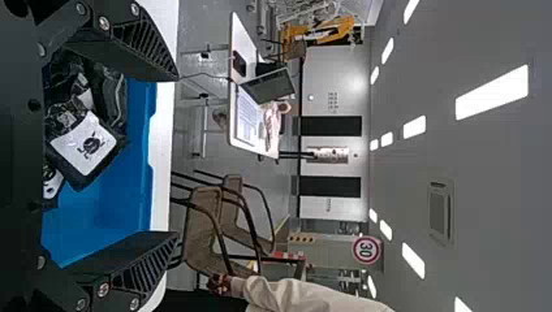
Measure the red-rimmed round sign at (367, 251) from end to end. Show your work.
Real size ≈ 45.7 cm
Opposite edges: (367, 237), (367, 264)
Apparent size = 264 − 237 = 27 px
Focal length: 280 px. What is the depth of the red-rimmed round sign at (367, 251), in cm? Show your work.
Distance = focal length × real size ÷ apparent size = 280 × 45.7 ÷ 27 = 473.9 cm
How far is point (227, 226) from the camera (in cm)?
203.0
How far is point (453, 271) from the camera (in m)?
3.557
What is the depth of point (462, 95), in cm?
327.6
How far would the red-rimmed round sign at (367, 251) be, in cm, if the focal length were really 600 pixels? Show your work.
Distance = focal length × real size ÷ apparent size = 600 × 45.7 ÷ 27 = 1015.6 cm
